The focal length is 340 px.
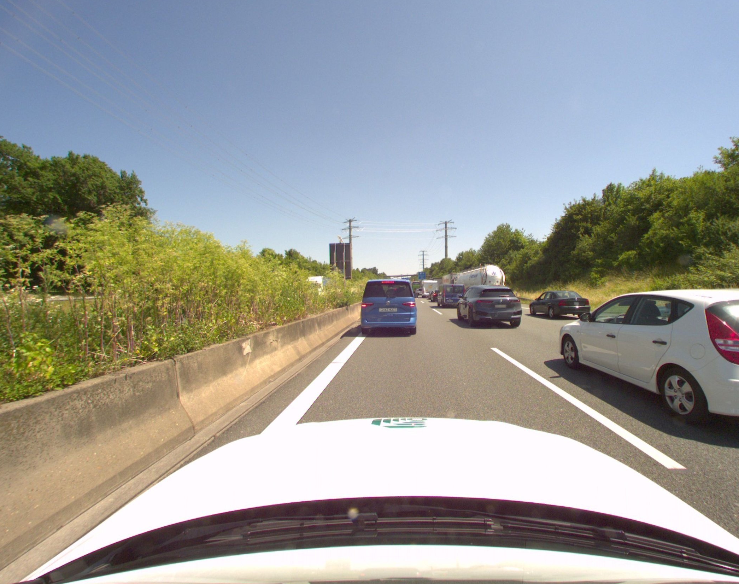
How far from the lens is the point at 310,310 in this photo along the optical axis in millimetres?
10216

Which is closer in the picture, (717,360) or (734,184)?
(717,360)

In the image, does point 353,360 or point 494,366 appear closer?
point 494,366

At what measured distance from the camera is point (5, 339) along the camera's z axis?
10.7ft

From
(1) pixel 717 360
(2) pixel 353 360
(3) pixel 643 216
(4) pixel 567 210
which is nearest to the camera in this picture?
(1) pixel 717 360

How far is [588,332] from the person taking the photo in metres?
5.55

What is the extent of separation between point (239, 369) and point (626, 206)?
137 feet

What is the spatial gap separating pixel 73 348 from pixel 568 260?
47.8 m

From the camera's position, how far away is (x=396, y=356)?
25.7 feet

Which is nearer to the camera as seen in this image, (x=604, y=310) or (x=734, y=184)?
(x=604, y=310)

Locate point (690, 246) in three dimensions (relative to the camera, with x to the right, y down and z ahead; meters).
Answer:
(22.80, -3.15, 22.68)

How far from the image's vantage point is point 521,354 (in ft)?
25.0

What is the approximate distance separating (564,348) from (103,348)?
7.11 m

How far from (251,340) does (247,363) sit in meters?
0.40

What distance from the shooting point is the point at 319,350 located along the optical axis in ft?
30.1

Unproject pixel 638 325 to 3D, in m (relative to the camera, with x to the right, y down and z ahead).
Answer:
(3.65, 0.45, 4.39)

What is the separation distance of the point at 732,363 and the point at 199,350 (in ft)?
19.2

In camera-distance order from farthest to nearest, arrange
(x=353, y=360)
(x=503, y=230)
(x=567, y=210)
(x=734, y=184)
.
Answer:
(x=503, y=230) > (x=567, y=210) > (x=734, y=184) > (x=353, y=360)

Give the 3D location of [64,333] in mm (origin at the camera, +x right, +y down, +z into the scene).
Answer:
(-2734, 372, 3319)

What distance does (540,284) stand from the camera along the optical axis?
4495 cm

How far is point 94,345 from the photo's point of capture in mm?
3891

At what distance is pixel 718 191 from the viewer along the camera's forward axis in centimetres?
2244

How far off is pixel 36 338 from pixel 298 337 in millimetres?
5223
